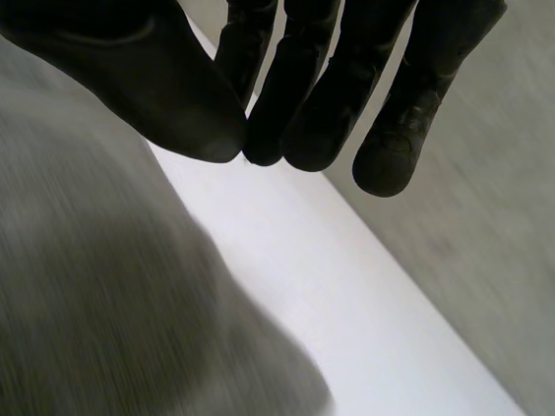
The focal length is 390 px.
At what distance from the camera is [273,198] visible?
461 mm

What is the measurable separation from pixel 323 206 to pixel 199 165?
0.238 meters

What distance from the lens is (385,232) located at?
65.7cm

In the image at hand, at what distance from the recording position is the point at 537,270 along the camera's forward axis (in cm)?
56.1

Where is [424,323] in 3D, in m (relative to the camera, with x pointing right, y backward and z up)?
(0.197, -0.534, -0.155)

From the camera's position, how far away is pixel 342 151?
68.4cm

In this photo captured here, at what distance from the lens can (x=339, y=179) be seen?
2.269 feet

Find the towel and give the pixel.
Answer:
(67, 307)

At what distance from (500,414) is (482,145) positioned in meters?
0.361

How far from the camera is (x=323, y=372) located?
1.012 ft

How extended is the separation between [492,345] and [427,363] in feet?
0.679

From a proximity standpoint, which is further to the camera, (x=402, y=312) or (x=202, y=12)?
(x=202, y=12)

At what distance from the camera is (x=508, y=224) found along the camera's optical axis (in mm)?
575

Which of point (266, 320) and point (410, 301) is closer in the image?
point (266, 320)

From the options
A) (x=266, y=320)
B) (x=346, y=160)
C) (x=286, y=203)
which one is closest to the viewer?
(x=266, y=320)

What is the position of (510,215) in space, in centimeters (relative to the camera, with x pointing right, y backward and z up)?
(33.6, -57.3, -1.1)

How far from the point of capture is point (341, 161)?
686 mm

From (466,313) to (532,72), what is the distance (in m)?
0.362
